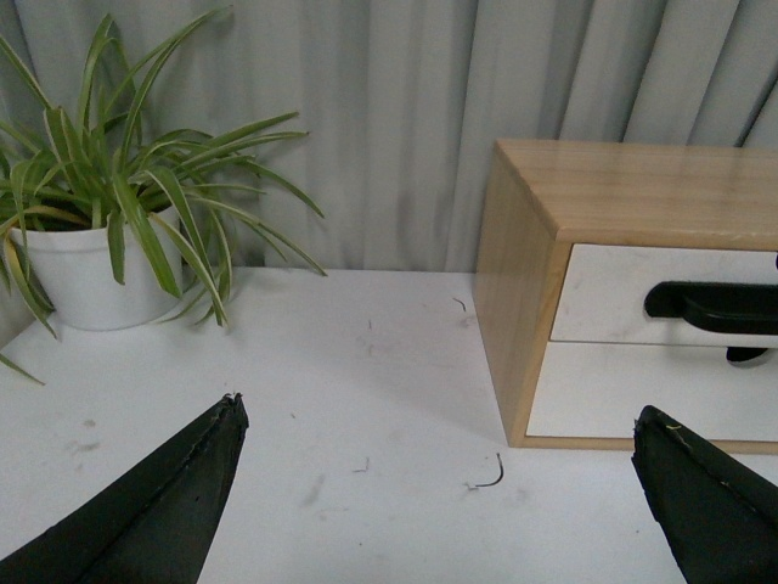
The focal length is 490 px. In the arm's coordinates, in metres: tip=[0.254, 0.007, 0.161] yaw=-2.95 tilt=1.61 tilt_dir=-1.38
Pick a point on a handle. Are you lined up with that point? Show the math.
Handle: at (716, 304)
Where the gripper would land if it went straight down: below the image
Offset right in the image ≈ 0.220 m
Offset up in the image ≈ 0.209 m
Image right, in the arm's axes = (cos(yaw), sin(yaw)) = (cos(-2.95), sin(-2.95)) = (-0.982, -0.190)
Image up, in the arm's axes = (-sin(yaw), cos(yaw)) = (0.190, -0.982)
Move = offset right * image right + offset up * image up = 0.220 * (-0.982, -0.190) + 0.209 * (0.190, -0.982) = (-0.176, -0.247) m
Target = tip + move = (0.254, 0.007) + (-0.176, -0.247) = (0.078, -0.240) m
Distance to move = sqrt((-0.176)^2 + (-0.247)^2) = 0.303 m
Lined up (within 0.02 m)? 0.303 >= 0.02, so no
